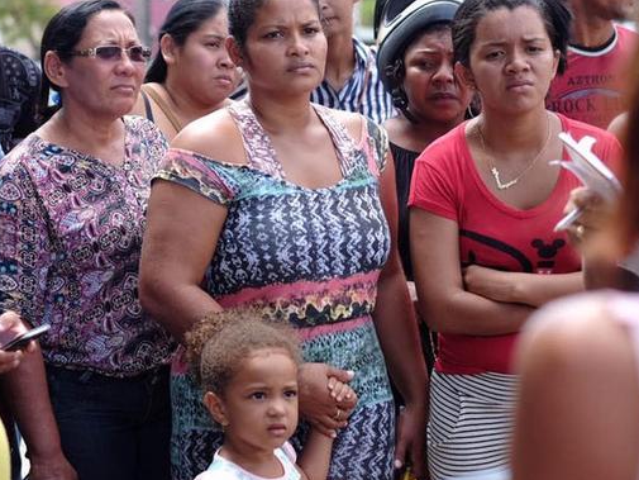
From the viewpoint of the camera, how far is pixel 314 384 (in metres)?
3.70

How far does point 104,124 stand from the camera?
165 inches

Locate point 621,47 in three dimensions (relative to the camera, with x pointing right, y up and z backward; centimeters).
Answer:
(122, 78, -536)

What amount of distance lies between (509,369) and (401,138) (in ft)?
3.91

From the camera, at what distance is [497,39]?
4.13m

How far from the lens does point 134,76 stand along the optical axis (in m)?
4.25

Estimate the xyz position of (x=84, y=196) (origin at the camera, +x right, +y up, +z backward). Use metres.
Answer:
(-0.70, 0.13, -4.00)

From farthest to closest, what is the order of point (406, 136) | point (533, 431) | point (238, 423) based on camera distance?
point (406, 136) > point (238, 423) > point (533, 431)

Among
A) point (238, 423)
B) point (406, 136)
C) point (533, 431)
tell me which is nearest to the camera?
point (533, 431)

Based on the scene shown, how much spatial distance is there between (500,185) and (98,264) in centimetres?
123

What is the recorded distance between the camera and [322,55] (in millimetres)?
4027

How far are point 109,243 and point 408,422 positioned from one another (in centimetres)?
109

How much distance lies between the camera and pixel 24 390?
3.82 m

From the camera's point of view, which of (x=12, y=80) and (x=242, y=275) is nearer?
(x=242, y=275)

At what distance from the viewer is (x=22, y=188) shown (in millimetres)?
3931

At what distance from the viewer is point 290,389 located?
3.66 m

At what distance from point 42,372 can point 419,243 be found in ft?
3.85

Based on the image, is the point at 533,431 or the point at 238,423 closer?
the point at 533,431

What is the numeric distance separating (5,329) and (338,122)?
1.19 meters

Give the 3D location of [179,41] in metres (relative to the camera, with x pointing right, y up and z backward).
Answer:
(-0.57, 0.80, -5.36)

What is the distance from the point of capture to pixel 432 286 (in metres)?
3.97

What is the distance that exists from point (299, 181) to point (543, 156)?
0.78m
